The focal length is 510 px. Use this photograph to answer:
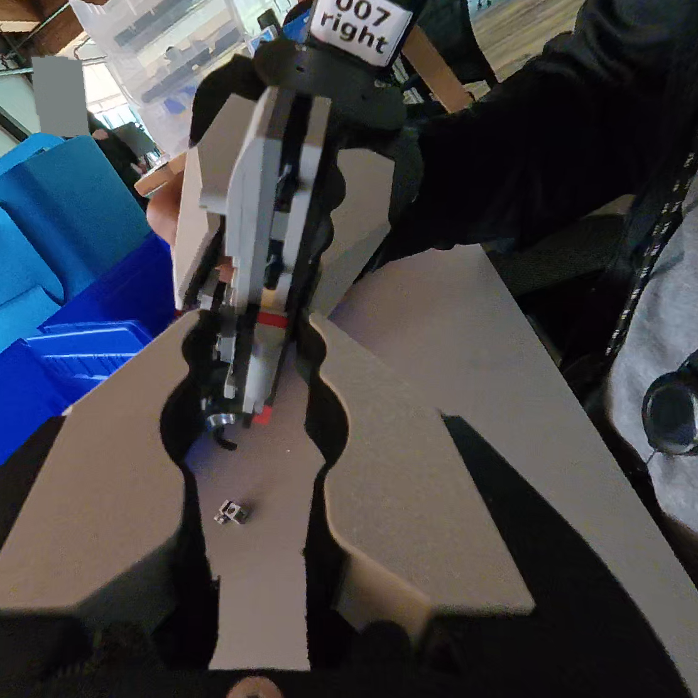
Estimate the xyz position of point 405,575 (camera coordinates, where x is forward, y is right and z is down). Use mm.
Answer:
(68, 7, 30)

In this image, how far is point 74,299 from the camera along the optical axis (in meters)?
0.572

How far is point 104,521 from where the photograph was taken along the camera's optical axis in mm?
67

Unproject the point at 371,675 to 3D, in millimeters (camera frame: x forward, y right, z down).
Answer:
(53, 2, 34)

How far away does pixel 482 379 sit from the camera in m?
0.315

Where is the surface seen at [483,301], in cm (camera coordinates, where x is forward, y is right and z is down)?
(38.3, 8.8, -3.2)

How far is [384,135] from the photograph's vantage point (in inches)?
8.81

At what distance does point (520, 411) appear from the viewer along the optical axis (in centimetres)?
28.4

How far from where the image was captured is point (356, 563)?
0.069 m

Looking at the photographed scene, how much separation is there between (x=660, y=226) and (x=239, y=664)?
10.91 inches

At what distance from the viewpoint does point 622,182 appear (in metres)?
0.383

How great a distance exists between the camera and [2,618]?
2.12 inches

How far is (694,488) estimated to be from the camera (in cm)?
20.9
